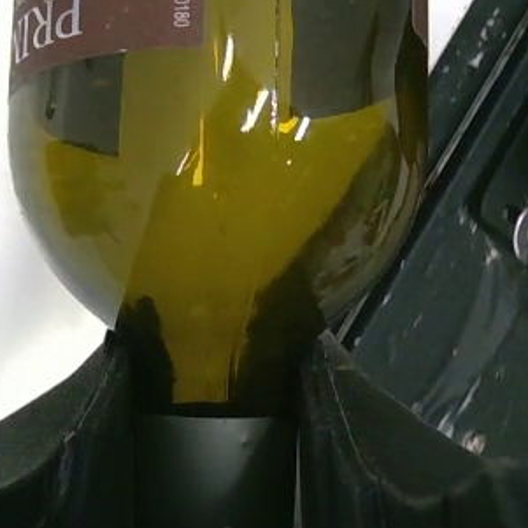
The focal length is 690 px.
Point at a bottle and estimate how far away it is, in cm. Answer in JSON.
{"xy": [216, 79], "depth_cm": 10.2}
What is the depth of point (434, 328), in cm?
29.4
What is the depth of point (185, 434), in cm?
11.2
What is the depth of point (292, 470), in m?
0.121
